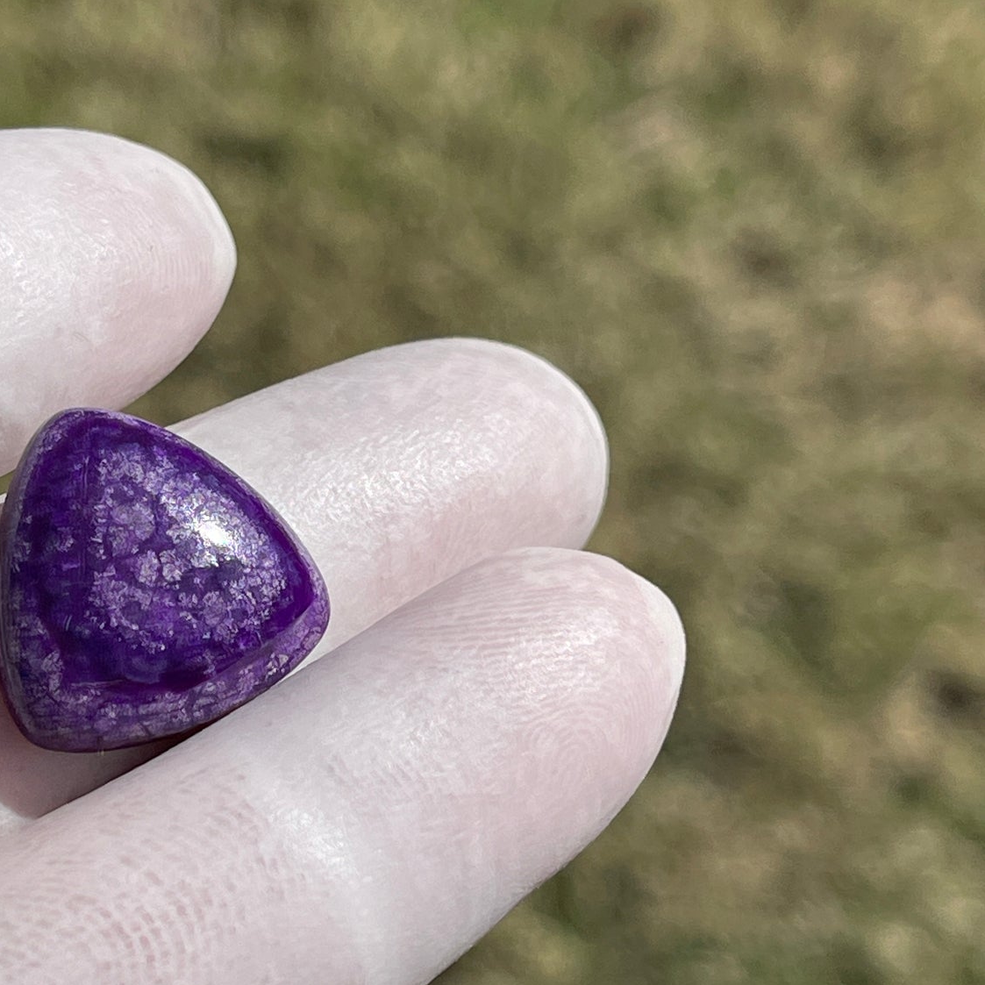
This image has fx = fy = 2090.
The purple gemstone measures 1.8 centimeters across.
Relative to the camera, the purple gemstone sits at a depth of 11.3 centimeters.
